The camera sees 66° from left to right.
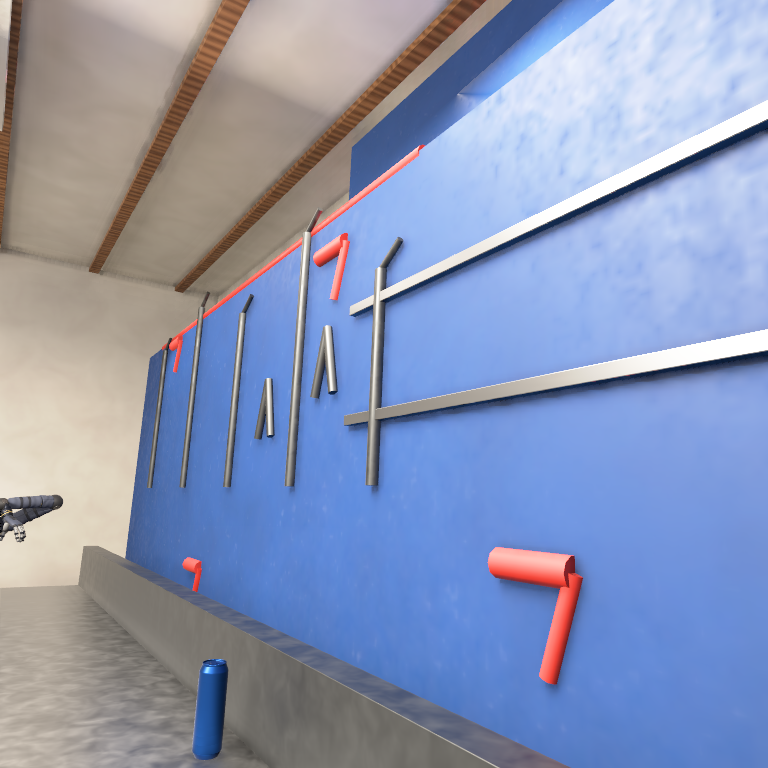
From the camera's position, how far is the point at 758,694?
75.0 centimetres

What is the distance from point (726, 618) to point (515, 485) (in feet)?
1.38

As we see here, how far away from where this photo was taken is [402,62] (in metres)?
2.63

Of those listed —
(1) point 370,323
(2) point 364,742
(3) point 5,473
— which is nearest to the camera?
(2) point 364,742

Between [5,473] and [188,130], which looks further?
[5,473]

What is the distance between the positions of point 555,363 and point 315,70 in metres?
2.31

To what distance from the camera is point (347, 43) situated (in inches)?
102.83

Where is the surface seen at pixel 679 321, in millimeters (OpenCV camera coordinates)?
(457, -97, 911)

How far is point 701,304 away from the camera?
0.89 meters

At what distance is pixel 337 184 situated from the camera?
376.8 cm

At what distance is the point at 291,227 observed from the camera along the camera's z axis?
438.2 cm

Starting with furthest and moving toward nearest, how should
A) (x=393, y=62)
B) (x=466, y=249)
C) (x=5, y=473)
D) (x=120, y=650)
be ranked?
1. (x=5, y=473)
2. (x=393, y=62)
3. (x=120, y=650)
4. (x=466, y=249)

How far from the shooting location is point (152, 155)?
3422 millimetres

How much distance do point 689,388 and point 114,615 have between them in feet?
8.20

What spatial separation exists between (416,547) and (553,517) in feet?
1.34

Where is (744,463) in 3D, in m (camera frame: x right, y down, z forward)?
(0.492, 0.108, 0.803)

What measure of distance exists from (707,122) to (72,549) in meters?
5.36

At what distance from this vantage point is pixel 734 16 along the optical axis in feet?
2.98

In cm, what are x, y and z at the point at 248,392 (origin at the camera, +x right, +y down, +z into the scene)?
(-55.7, 3.5, 241.9)

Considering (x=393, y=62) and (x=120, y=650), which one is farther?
(x=393, y=62)

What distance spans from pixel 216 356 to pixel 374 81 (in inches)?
59.77

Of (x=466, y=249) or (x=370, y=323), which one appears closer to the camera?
(x=466, y=249)

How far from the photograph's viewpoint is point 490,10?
2.41 meters
